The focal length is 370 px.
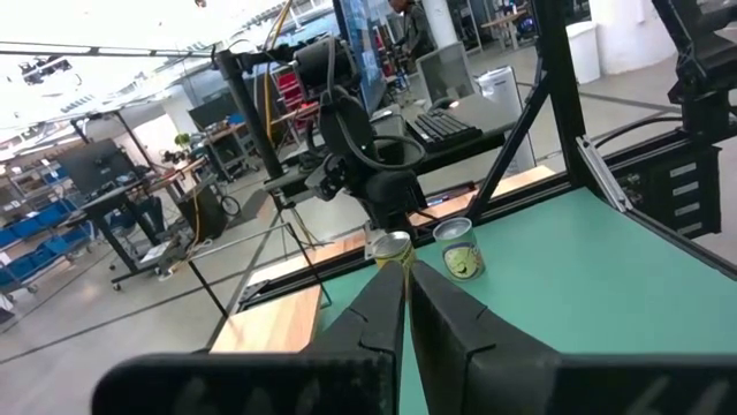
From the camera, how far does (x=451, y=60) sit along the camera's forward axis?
3233mm

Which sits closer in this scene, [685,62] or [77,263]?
[685,62]

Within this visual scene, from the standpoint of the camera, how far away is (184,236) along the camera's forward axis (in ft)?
13.773

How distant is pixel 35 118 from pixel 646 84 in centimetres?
660.1

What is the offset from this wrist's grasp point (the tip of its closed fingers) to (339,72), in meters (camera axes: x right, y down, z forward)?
(-0.052, -0.197, 0.368)

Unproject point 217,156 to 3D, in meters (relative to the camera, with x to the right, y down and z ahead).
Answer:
(-2.118, -0.749, 5.091)

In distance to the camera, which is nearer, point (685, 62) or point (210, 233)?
point (685, 62)

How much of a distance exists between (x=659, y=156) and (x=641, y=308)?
0.382m

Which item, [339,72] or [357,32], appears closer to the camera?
[339,72]

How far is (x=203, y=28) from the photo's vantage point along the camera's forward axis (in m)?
4.654

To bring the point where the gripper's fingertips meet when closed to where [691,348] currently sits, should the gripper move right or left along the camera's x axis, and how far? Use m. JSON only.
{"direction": "right", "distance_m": 0.309}

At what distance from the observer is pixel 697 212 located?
27.81 inches

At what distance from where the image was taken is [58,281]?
4.819 metres

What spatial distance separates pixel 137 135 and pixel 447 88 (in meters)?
3.948

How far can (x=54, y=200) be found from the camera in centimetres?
459.5

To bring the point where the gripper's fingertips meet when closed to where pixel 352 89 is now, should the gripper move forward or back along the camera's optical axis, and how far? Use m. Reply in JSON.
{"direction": "forward", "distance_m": 0.370}

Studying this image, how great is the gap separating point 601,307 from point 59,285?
608.7cm

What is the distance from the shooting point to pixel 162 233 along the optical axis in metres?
4.206

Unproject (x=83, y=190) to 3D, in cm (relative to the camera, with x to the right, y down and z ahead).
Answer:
(-270.2, -18.9, 345.8)

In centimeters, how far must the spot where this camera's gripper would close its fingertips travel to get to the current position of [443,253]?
50.3

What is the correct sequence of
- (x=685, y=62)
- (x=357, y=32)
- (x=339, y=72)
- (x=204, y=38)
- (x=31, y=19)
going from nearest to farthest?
(x=339, y=72), (x=685, y=62), (x=357, y=32), (x=31, y=19), (x=204, y=38)

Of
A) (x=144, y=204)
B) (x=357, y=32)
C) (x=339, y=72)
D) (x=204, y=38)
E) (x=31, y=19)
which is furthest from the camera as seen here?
(x=204, y=38)

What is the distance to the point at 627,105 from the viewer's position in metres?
3.100

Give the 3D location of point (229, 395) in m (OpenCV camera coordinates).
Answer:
(-0.014, 0.018, 0.036)

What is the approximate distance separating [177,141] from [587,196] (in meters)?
5.119

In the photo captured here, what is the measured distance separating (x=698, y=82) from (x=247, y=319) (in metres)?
0.882

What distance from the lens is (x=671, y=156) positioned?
669 millimetres
